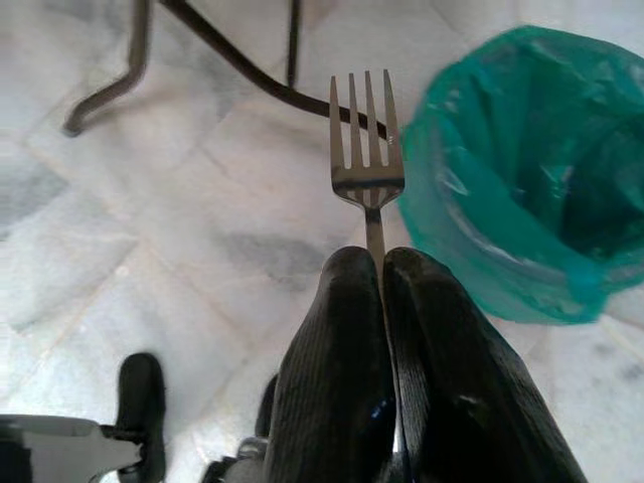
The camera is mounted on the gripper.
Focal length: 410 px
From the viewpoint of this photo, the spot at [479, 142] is 422 millimeters away.
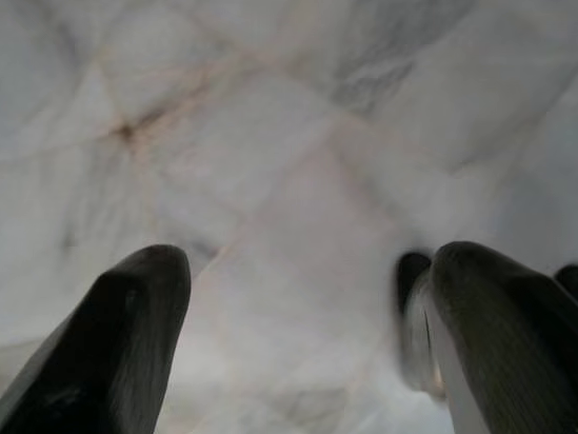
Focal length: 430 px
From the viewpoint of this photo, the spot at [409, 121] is 662 millimeters away.
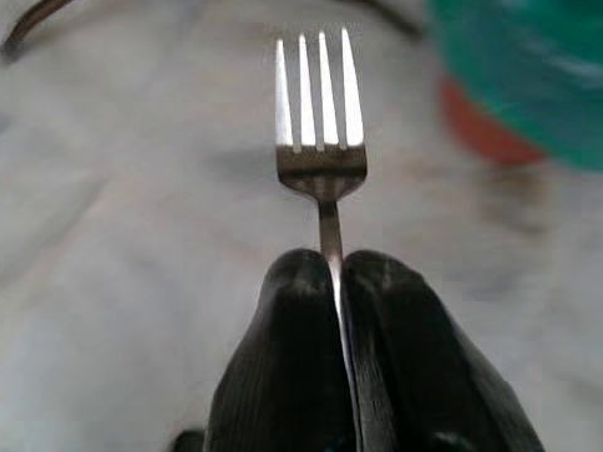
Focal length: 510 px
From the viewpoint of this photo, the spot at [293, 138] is 124 millimeters away.
